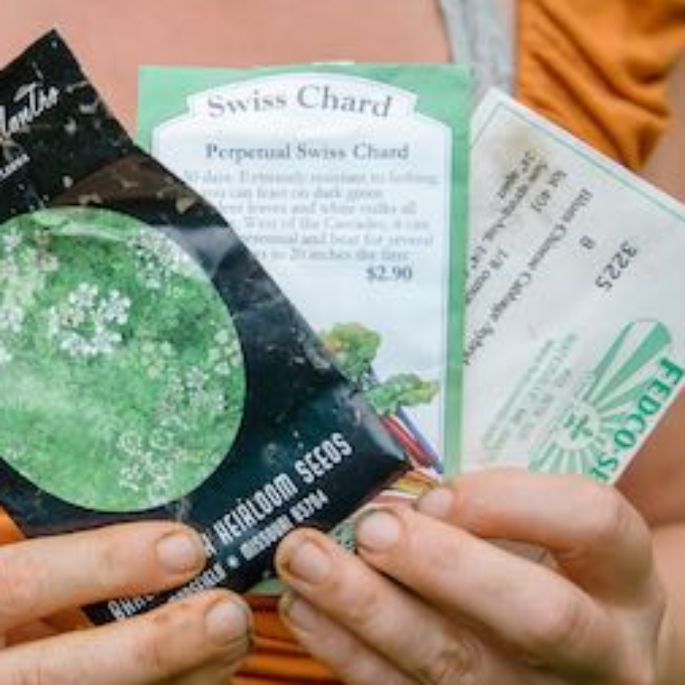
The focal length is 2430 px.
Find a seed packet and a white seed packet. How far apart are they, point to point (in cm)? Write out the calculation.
Seed packet: at (96, 331), depth ≈ 58.7 cm
White seed packet: at (580, 299), depth ≈ 61.6 cm
Offset across the image ≈ 12.2 cm
Depth offset = 61.6 − 58.7 = 2.9 cm
Distance = √(offset across the image² + depth offset²) = √(12.2² + 2.9²) = 12.5 cm
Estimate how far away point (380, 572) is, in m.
0.569
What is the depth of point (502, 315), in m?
0.617
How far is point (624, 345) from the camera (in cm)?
61.5
